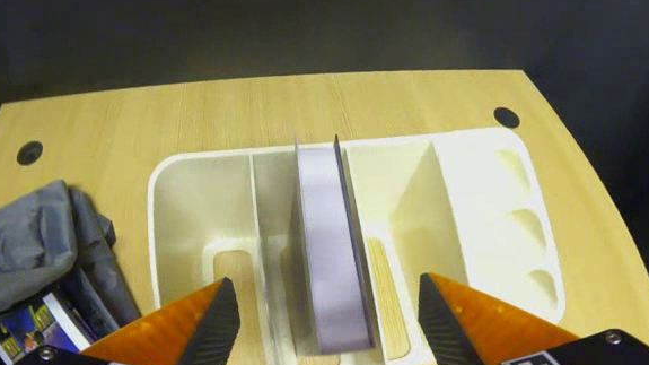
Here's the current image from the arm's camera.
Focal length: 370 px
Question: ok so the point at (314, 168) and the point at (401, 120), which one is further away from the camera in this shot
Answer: the point at (401, 120)

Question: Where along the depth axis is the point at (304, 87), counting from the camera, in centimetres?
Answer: 60.3 centimeters

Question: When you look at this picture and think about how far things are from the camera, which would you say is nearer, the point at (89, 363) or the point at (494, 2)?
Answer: the point at (89, 363)

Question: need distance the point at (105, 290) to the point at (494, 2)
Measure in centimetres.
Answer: 71.1 centimeters

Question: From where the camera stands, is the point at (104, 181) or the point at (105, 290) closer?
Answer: the point at (105, 290)

